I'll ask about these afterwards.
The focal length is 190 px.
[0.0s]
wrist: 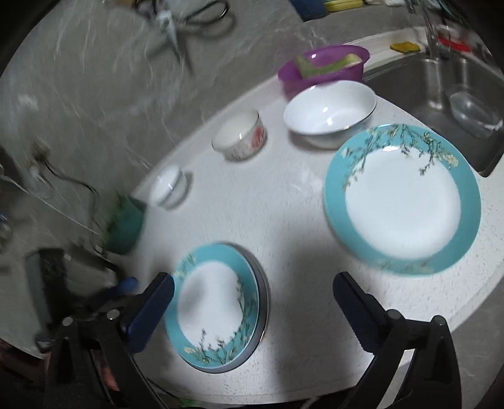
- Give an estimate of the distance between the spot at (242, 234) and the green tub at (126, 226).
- 37.2cm
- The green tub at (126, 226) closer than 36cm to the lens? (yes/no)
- No
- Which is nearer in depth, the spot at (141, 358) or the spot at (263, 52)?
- The spot at (141, 358)
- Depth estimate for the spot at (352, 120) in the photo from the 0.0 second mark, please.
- 26.3cm
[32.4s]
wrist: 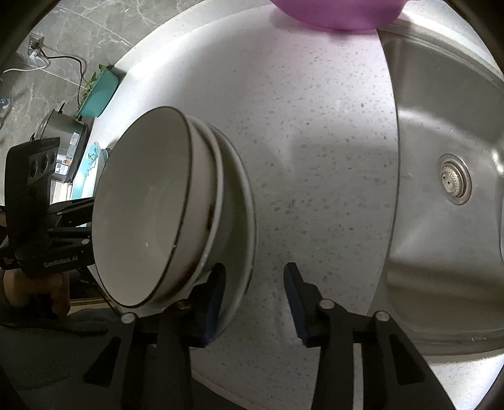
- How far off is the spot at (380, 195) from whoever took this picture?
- 10.3cm
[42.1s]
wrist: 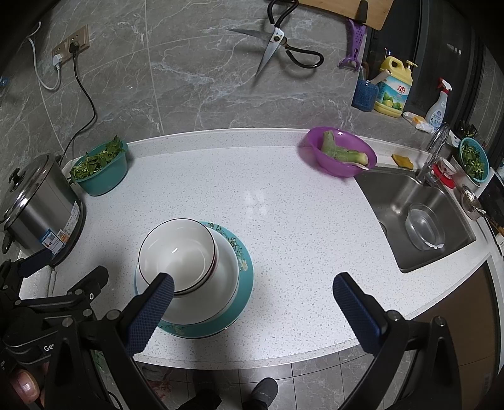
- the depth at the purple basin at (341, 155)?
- 54.5cm
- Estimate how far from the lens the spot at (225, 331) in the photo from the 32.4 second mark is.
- 13.7cm
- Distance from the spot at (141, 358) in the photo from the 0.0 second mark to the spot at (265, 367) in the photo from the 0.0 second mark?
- 29.7cm
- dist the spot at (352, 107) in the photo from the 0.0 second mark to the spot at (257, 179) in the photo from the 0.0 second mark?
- 22.1cm
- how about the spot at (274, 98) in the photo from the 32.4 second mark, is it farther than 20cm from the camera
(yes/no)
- No
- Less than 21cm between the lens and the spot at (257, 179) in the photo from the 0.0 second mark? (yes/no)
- No
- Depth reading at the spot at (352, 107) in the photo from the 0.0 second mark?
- 27.3cm
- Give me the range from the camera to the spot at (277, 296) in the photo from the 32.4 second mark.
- 12.4cm
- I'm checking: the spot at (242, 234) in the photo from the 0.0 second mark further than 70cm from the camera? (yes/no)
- No
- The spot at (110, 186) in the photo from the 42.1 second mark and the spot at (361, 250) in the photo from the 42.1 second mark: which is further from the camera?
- The spot at (110, 186) in the photo from the 42.1 second mark
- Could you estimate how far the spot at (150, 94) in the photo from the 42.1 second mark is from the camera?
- 43.5cm
